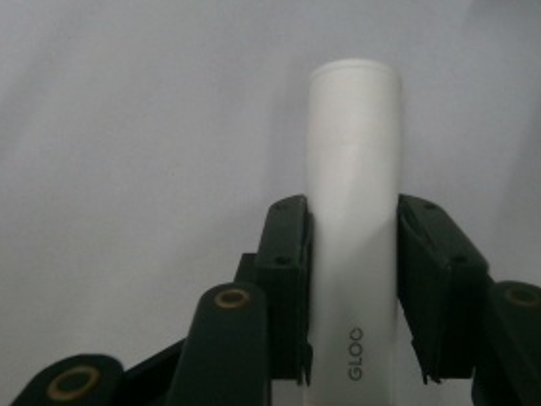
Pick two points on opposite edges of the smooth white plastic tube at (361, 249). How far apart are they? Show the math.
Physical span ≈ 1.6 cm
Edges: (314, 249), (395, 250)
Span in the image = √((395 - 314)² + (250 - 249)²) = 81 px
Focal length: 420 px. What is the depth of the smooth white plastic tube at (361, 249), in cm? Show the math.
Depth = focal length · physical span / span in the image = 420 · 1.6 / 81 = 8.3 cm
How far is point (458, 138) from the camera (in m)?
0.120
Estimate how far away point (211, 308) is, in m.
0.066
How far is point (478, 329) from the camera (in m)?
0.070
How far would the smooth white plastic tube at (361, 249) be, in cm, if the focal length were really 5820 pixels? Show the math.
Depth = focal length · physical span / span in the image = 5820 · 1.6 / 81 = 115.0 cm
